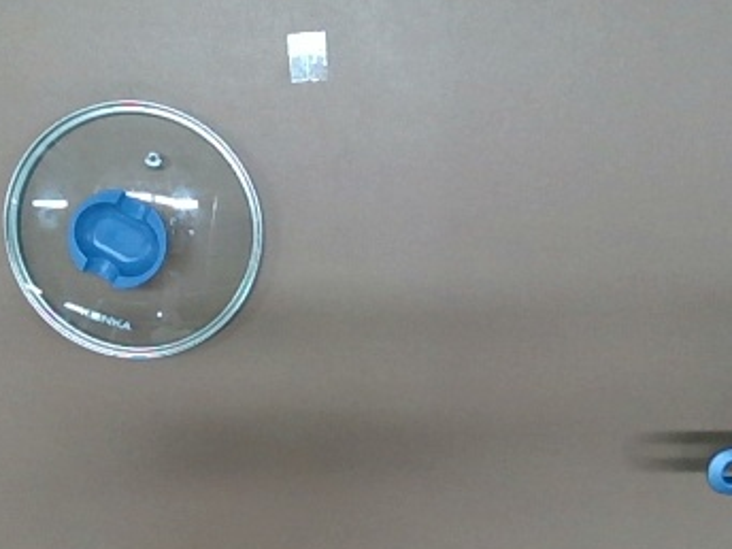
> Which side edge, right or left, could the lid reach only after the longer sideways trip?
Right.
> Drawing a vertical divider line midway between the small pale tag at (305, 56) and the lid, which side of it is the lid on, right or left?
Left.
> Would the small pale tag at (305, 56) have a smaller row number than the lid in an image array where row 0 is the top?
Yes.
